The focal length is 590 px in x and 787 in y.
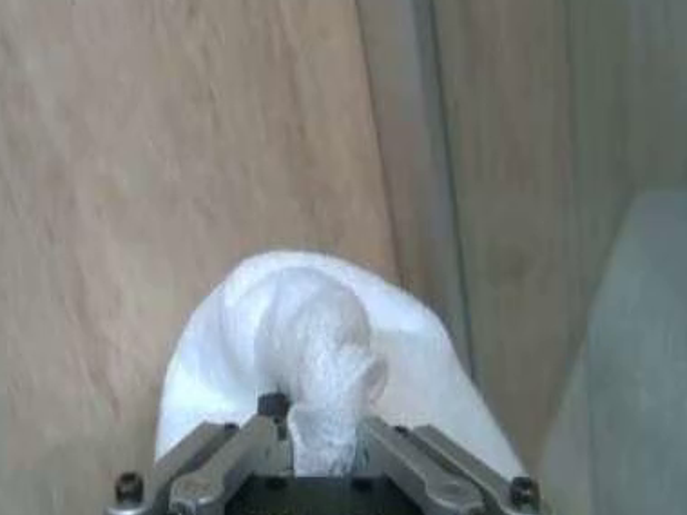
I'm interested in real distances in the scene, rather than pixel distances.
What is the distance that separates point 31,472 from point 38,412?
19 mm

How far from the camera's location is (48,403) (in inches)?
9.76

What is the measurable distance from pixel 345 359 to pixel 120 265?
13.3 cm

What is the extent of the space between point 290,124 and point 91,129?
137 mm

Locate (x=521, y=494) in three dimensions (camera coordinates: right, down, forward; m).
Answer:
(0.038, 0.039, 0.137)

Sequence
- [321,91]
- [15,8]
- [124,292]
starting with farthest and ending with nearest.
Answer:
[321,91] → [124,292] → [15,8]

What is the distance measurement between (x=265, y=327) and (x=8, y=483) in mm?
126

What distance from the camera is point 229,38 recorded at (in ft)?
1.028

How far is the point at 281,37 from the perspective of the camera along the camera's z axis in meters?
0.347

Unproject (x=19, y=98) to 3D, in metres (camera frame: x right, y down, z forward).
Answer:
(-0.131, -0.048, 0.223)

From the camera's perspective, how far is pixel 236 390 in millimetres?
222

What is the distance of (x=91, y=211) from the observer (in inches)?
10.06

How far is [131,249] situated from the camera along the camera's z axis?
0.275m

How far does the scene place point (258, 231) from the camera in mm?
347

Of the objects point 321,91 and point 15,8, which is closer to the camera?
point 15,8

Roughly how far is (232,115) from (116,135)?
7.5cm

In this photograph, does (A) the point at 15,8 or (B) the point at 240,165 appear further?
(B) the point at 240,165

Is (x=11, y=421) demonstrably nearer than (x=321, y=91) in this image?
Yes

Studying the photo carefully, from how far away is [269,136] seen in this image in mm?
347

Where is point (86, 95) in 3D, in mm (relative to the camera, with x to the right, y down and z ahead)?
(-113, -54, 248)

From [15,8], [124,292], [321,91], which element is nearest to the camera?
[15,8]

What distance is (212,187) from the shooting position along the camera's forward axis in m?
0.314

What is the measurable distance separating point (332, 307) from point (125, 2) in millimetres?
149
